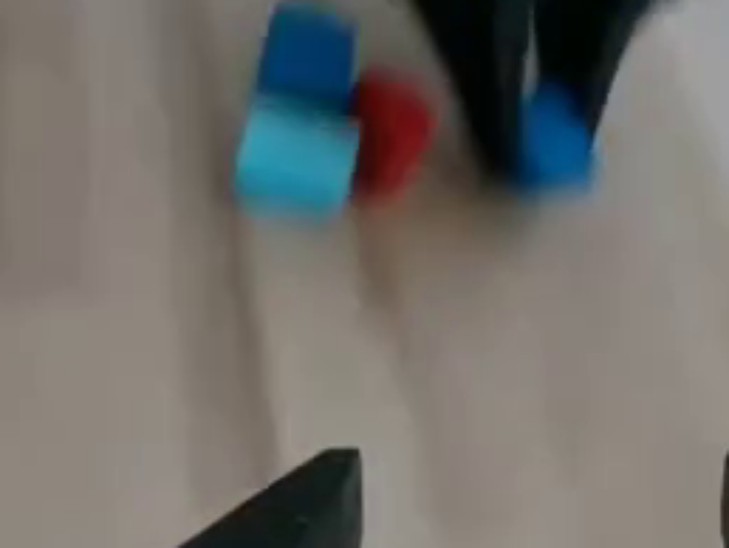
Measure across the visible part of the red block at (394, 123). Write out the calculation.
Real size ~ 4.1 cm
Endpoints: (394, 74), (394, 193)
Size in pixels = 193 - 74 = 119 px
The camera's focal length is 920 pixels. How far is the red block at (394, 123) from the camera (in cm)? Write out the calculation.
Depth = focal length * real size / size in pixels = 920 * 4.1 / 119 = 31.7 cm
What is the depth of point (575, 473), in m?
0.302
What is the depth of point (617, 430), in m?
0.320
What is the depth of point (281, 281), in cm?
29.0
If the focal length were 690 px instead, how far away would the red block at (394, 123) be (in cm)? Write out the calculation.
Depth = focal length * real size / size in pixels = 690 * 4.1 / 119 = 23.8 cm
